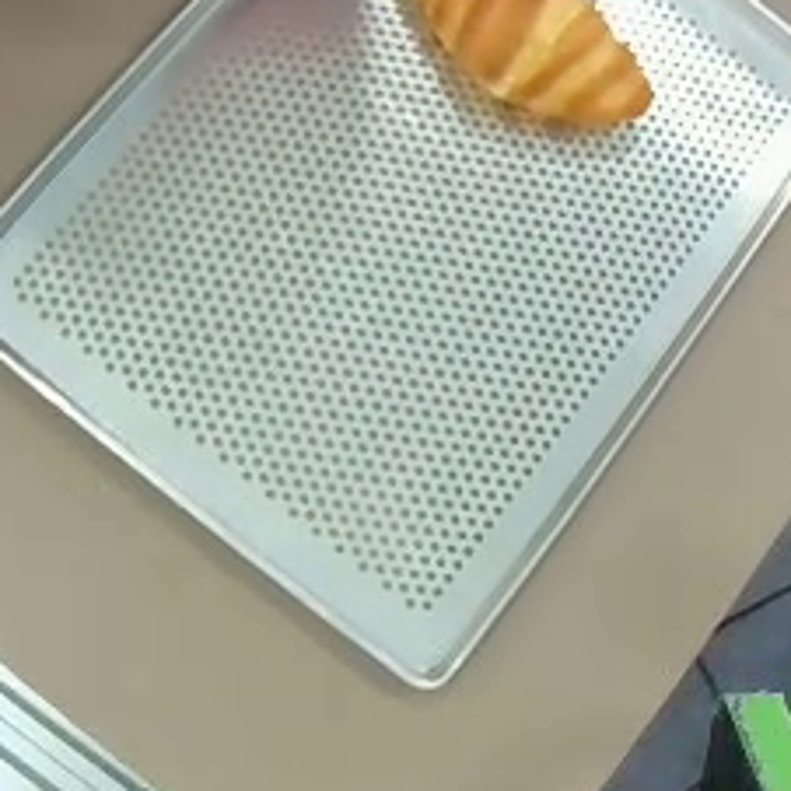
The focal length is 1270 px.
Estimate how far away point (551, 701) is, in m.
0.590
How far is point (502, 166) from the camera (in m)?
0.639
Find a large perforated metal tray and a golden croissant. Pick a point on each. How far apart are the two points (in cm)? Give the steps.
Large perforated metal tray: pixel (369, 313), depth ≈ 61.7 cm
Golden croissant: pixel (516, 26), depth ≈ 60.7 cm
Gap across the image ≈ 15.9 cm
Depth gap = 61.7 − 60.7 = 1.0 cm
Total distance = √(gap across the image² + depth gap²) = √(15.9² + 1.0²) = 15.9 cm
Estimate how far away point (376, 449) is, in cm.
60.3
